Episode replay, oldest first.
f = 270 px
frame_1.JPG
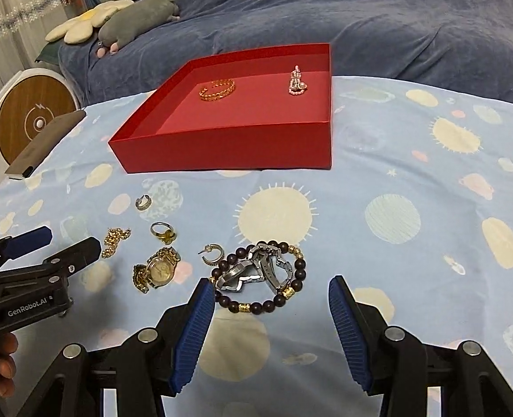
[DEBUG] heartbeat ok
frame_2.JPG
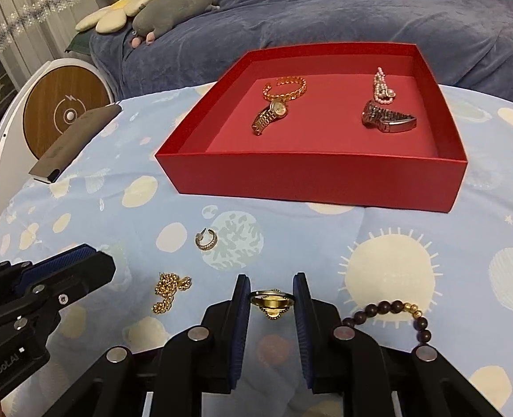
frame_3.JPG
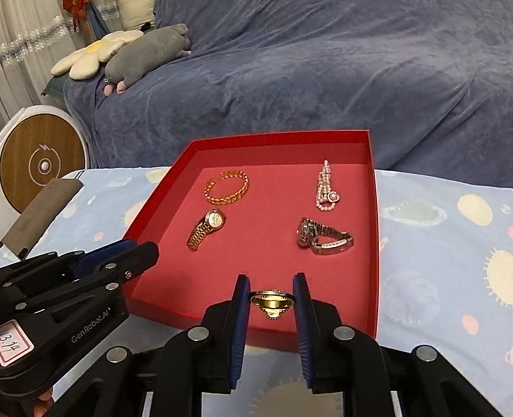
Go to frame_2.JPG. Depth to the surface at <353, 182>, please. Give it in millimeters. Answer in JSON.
{"estimate_mm": 175}

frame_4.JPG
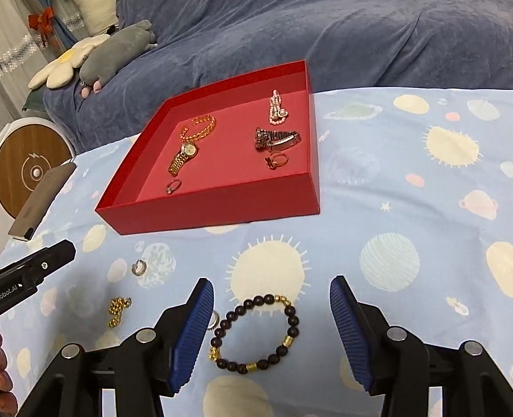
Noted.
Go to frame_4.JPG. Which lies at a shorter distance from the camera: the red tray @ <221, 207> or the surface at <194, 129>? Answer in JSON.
{"estimate": "red tray @ <221, 207>"}

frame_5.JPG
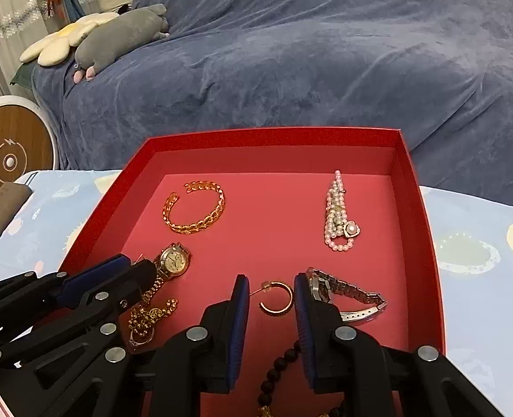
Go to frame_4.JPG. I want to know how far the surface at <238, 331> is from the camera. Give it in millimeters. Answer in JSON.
{"estimate_mm": 188}

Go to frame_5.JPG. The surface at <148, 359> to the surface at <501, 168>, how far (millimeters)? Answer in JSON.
{"estimate_mm": 761}

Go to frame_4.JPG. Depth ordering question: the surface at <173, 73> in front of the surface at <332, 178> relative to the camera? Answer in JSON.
{"estimate": false}

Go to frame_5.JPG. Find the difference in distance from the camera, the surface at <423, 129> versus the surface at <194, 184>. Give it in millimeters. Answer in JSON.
{"estimate_mm": 255}

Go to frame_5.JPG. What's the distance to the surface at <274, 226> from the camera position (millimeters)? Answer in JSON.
{"estimate_mm": 214}

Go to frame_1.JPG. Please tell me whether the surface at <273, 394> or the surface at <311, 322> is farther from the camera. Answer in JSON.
{"estimate": "surface at <311, 322>"}

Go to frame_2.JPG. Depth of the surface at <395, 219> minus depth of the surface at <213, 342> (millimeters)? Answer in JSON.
{"estimate_mm": 99}

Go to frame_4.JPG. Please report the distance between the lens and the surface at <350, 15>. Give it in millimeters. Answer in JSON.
{"estimate_mm": 610}

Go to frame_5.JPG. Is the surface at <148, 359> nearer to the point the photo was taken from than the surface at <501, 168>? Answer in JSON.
{"estimate": true}

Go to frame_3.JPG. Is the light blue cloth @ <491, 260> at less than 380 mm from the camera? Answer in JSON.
{"estimate": true}

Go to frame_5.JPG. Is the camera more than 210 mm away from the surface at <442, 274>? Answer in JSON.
{"estimate": false}

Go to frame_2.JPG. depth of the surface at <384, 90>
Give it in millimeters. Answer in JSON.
{"estimate_mm": 267}

